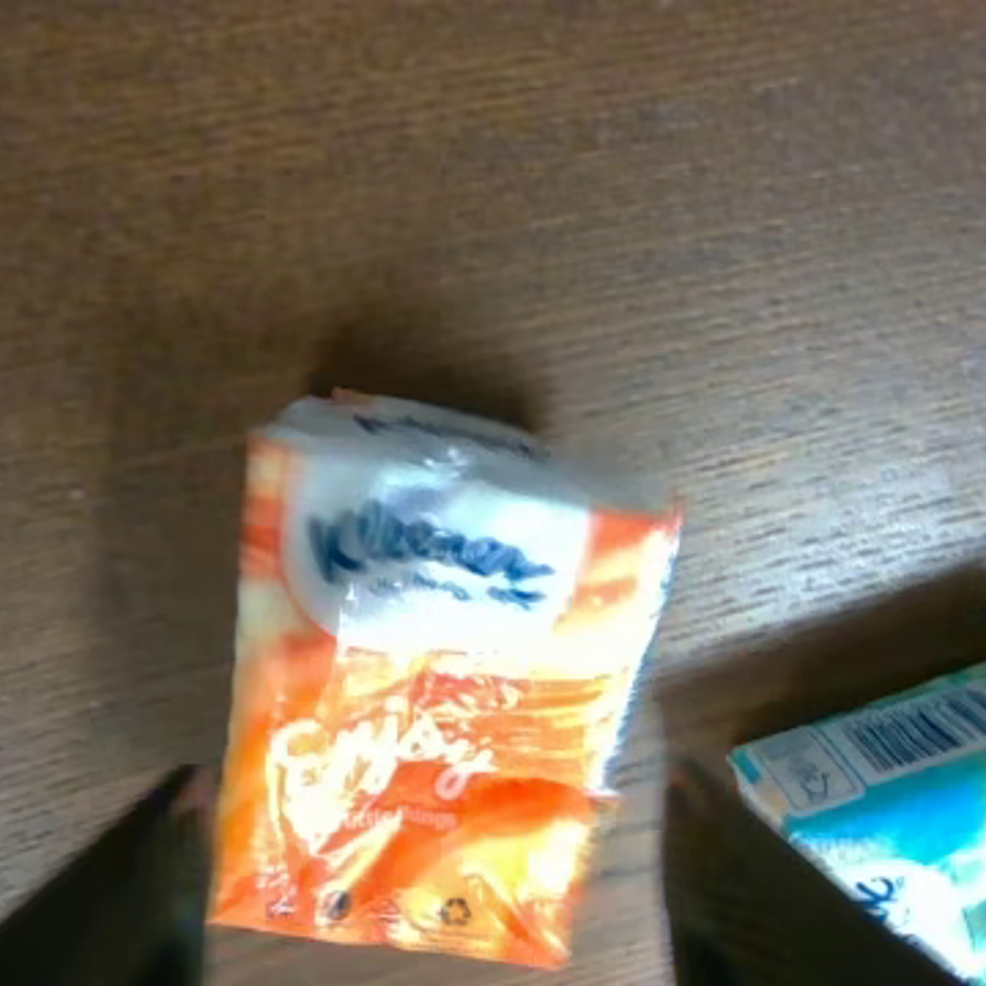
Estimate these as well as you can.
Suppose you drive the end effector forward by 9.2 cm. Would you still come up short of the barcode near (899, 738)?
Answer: No
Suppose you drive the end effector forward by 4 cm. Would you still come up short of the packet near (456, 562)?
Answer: No
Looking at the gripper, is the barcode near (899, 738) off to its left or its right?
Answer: Right
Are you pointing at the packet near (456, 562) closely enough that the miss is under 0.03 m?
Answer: Yes
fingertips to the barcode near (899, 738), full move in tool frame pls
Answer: Right 7.8 cm, down 3.1 cm, forward 4.6 cm
